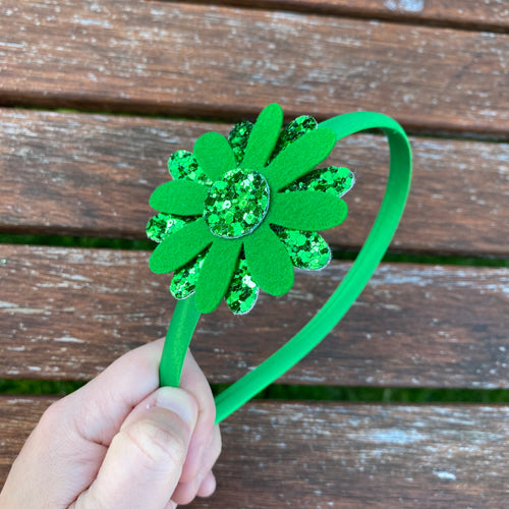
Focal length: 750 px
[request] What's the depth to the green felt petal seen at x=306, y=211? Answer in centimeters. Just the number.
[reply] 25.4
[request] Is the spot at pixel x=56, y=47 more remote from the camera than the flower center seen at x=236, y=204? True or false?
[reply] True
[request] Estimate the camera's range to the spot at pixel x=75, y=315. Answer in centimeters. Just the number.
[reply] 34.3
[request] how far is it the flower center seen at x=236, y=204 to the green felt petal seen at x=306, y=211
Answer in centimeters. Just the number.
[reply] 2.4
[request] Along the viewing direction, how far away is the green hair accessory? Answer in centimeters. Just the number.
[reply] 25.9
